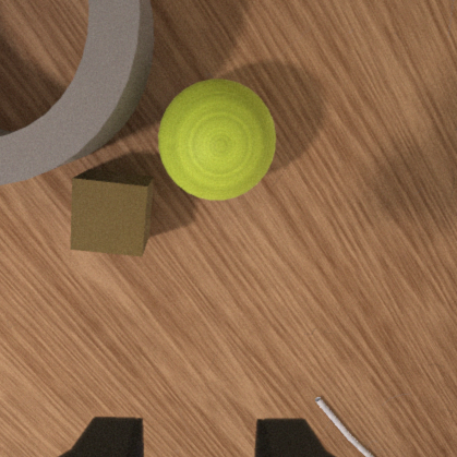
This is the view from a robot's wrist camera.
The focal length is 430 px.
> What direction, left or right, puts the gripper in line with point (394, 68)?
right
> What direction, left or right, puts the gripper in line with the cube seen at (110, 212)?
left
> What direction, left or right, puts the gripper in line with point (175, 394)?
left
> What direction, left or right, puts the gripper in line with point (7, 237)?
left
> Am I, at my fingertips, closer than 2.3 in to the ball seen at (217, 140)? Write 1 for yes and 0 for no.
0
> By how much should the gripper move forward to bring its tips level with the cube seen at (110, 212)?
86 mm
